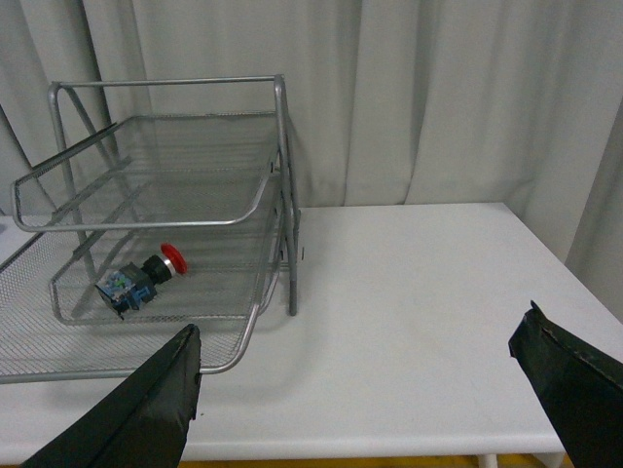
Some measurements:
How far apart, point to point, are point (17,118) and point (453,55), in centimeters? 70.3 centimeters
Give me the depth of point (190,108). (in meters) 0.618 meters
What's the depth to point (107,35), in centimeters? 55.7 centimeters
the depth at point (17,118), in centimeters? 63.1 centimeters
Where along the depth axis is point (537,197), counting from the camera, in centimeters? 69.9 centimeters
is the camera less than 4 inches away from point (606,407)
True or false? true
